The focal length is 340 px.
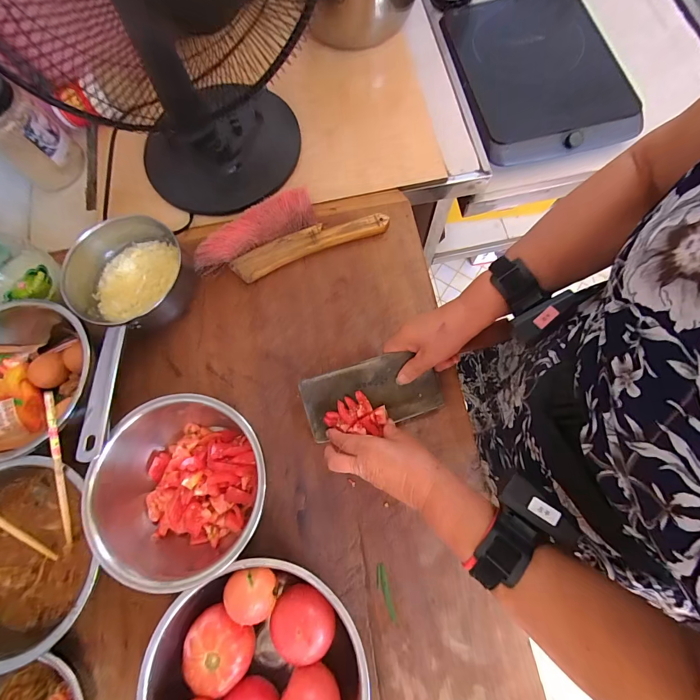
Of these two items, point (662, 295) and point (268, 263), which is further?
point (268, 263)

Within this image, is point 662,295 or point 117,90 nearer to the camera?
point 662,295

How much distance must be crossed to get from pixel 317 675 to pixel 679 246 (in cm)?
47.8

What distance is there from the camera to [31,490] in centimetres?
41.5

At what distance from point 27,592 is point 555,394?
0.605 metres

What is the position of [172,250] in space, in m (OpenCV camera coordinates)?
(-0.264, -0.149, 0.507)

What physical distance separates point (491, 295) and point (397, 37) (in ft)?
1.913

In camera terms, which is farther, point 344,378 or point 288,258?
point 288,258

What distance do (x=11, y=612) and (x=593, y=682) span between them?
57.4cm

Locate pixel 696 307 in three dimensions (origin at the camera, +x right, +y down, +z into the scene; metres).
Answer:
(0.175, -0.022, 0.172)

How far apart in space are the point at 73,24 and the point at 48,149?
0.932ft

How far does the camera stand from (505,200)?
645 mm

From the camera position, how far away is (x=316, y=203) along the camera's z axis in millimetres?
565

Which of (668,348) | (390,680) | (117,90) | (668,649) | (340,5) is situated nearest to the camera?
(668,348)

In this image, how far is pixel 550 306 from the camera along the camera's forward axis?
360 mm

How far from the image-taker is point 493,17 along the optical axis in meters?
0.711

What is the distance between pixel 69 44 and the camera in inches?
14.90

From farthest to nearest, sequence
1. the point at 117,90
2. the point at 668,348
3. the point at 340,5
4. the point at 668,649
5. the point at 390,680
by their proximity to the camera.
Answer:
the point at 340,5 → the point at 117,90 → the point at 390,680 → the point at 668,649 → the point at 668,348

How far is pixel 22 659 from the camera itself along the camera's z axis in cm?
33.7

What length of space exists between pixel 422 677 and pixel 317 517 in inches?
8.01

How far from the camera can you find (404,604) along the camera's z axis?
402mm

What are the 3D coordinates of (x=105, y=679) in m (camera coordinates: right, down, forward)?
(-0.280, 0.377, 0.389)

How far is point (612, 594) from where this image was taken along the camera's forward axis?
261 millimetres
